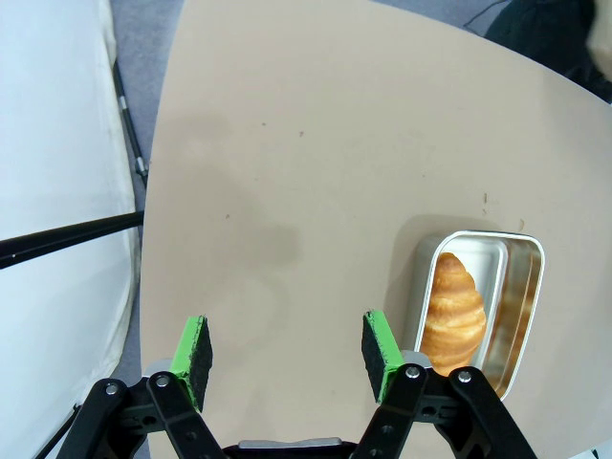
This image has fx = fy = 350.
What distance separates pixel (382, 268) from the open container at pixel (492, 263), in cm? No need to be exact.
Around 13 cm.

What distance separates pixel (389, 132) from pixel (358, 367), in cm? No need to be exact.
Around 23 cm.

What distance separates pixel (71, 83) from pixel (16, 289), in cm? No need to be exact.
Around 70 cm.

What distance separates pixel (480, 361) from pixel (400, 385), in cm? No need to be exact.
Around 32 cm.

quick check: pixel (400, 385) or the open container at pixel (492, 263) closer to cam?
It looks like pixel (400, 385) is nearer.

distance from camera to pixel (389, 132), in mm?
Somewhere near 300 mm.

